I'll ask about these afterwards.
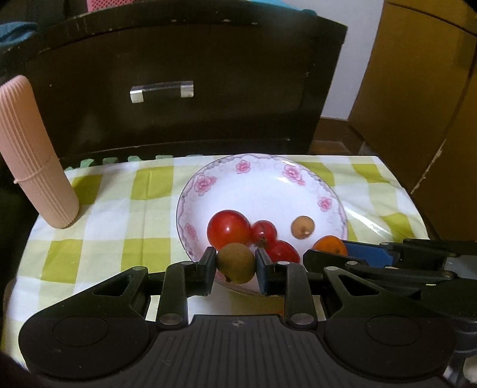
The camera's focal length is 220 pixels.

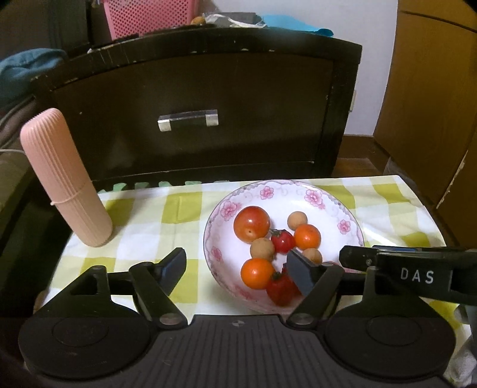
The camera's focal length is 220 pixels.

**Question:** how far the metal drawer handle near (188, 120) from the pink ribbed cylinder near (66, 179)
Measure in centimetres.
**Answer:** A string stretched from the metal drawer handle near (188, 120) to the pink ribbed cylinder near (66, 179) would measure 19 centimeters.

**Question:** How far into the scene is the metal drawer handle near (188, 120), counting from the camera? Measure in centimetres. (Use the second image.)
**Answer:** The metal drawer handle near (188, 120) has a depth from the camera of 31 centimeters.

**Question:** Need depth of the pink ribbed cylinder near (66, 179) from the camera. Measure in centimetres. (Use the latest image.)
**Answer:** The pink ribbed cylinder near (66, 179) lies at roughly 19 centimeters from the camera.

